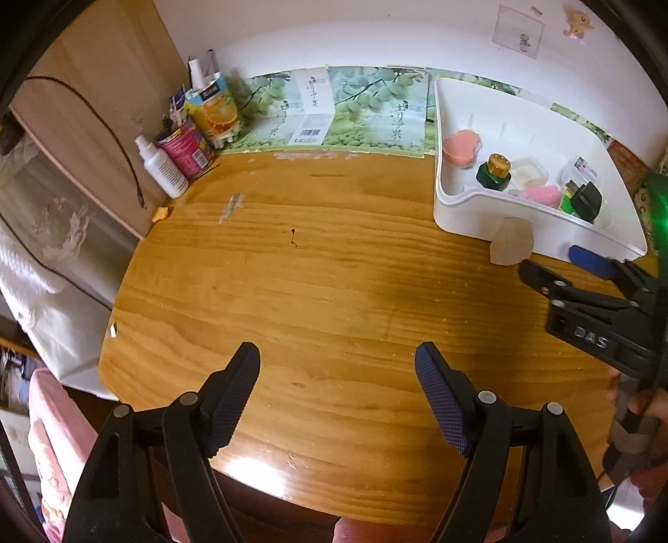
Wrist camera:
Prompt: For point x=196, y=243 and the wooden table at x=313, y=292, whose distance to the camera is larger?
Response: Out of point x=196, y=243 and the wooden table at x=313, y=292, the one further from the camera is point x=196, y=243.

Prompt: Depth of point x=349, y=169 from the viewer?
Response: Measured from the camera, point x=349, y=169 is 327 mm away.

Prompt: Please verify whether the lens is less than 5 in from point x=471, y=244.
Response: no

